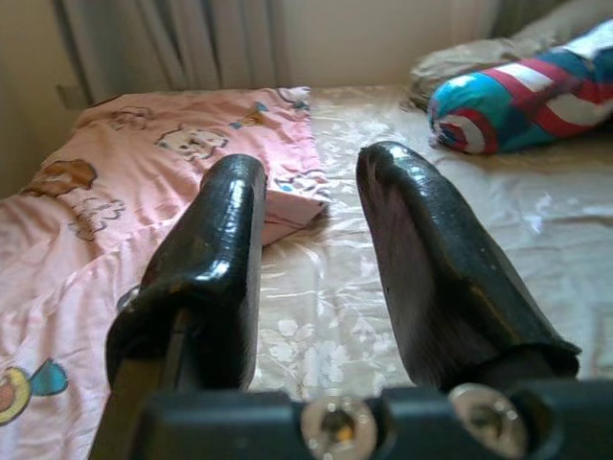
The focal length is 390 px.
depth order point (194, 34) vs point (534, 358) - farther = point (194, 34)
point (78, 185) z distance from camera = 79.2 centimetres
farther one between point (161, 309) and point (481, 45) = point (481, 45)
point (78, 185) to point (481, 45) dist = 111.7 centimetres
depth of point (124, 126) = 102.8 centimetres
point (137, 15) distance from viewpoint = 116.9 centimetres
